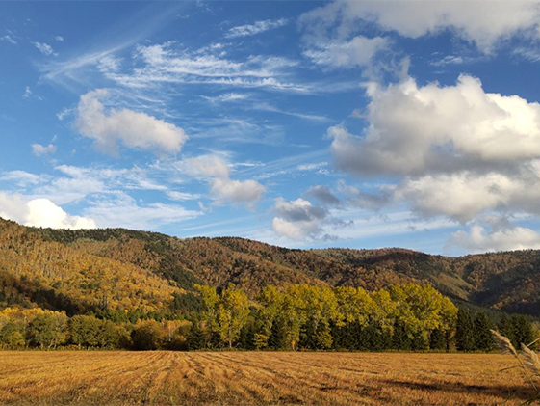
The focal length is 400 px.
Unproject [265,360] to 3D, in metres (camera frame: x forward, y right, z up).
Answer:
(58.97, -0.80, -23.44)

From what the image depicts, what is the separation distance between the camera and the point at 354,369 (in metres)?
42.2

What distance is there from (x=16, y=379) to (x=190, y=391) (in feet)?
55.6

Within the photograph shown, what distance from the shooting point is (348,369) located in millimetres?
42002

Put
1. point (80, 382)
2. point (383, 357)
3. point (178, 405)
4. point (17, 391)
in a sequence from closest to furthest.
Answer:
point (178, 405) < point (17, 391) < point (80, 382) < point (383, 357)

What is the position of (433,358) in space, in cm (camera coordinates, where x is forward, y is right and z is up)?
(6816, 2727, -2618)

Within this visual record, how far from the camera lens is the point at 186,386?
28.5m

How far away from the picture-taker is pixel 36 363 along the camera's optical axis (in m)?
57.0

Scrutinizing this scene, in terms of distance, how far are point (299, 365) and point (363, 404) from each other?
27.8m

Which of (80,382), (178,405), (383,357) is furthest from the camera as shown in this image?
(383,357)

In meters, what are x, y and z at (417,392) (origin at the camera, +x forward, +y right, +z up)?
(25.38, 9.16, -11.88)

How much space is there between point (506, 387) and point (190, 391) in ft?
71.9

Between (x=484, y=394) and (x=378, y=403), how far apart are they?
8.18 meters

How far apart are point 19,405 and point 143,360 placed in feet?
150

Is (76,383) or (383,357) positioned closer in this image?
(76,383)

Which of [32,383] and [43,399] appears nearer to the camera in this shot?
[43,399]

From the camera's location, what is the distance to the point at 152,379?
3315 cm

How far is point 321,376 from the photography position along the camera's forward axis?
1365 inches

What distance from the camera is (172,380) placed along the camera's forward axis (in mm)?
32320

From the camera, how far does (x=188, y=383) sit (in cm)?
3024

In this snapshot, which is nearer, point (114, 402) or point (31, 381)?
point (114, 402)

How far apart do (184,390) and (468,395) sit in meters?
17.8

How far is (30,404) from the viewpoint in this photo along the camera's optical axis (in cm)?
2086
